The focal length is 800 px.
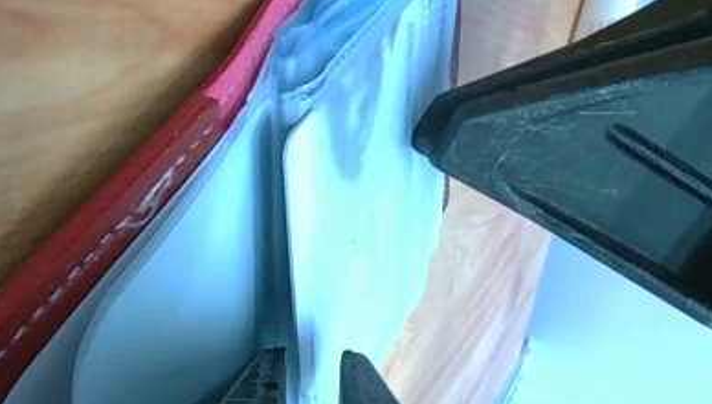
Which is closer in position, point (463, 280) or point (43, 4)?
point (43, 4)

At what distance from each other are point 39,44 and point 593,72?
11.5cm

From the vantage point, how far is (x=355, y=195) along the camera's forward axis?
0.149 metres

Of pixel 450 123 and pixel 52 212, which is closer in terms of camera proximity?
pixel 52 212

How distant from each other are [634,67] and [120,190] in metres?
0.111

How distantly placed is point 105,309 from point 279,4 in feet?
0.177

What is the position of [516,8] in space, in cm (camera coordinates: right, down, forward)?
(5.9, -7.1, 30.3)

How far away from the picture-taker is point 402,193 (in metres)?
0.174

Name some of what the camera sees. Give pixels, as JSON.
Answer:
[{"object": "clear sleeve", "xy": [349, 208]}]

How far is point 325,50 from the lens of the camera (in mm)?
131

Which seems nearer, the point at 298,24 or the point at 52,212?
the point at 52,212

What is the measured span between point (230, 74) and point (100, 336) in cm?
4.0

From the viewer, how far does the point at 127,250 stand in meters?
0.095

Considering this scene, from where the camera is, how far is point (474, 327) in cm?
41.3

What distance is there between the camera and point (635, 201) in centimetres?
17.5

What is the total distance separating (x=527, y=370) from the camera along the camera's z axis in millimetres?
796

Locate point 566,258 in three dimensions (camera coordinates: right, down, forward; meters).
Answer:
(0.198, 0.054, 0.760)

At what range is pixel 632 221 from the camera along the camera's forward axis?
0.581ft
